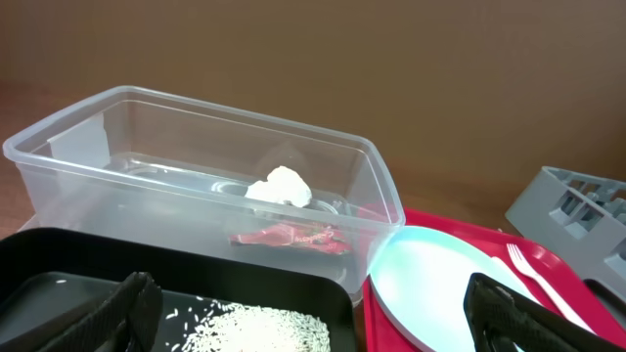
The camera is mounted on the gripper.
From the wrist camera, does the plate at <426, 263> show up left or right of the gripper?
Easy: right.

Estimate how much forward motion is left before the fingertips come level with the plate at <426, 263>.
The plate at <426, 263> is 228 millimeters ahead.

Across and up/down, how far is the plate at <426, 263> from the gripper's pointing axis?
You'd move 136 millimeters to the right and 190 millimeters down.

